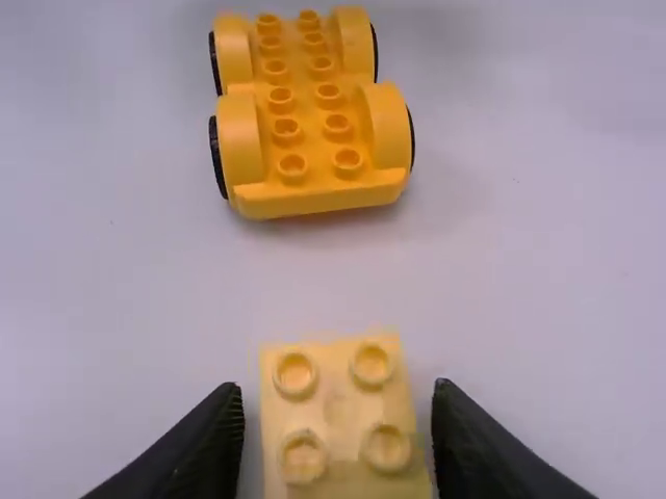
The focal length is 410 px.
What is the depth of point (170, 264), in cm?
12.4
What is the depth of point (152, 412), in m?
0.101
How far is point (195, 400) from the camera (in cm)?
10.3
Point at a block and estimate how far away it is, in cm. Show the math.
Location: (338, 418)
Opposite edges: (262, 424), (415, 416)
Span in pixels = √((415 − 262)² + (424 − 416)²) = 153 px
Physical span ≈ 3.1 cm
Distance = focal length × physical span / span in pixels = 410 × 3.1 / 153 = 8.3 cm
